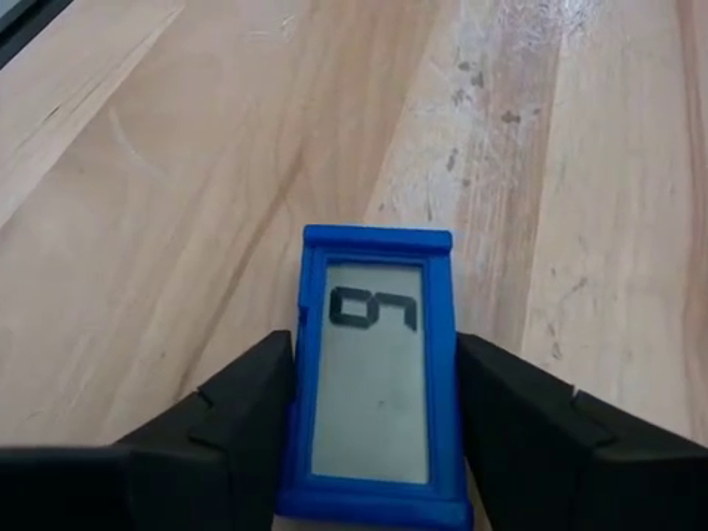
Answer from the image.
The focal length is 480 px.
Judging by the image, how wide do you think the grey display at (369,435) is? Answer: 21 millimeters.
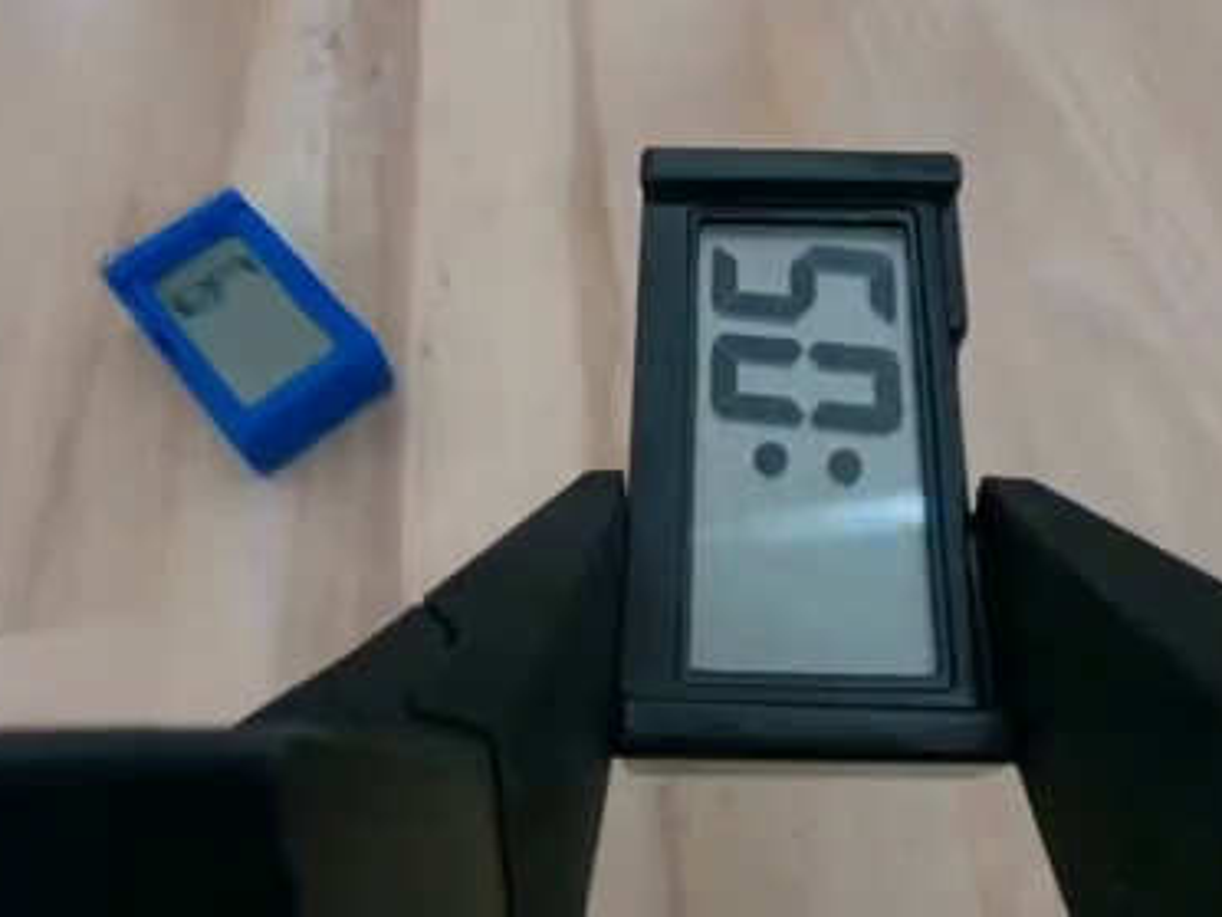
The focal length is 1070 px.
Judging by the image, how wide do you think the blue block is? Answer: 34 millimeters.
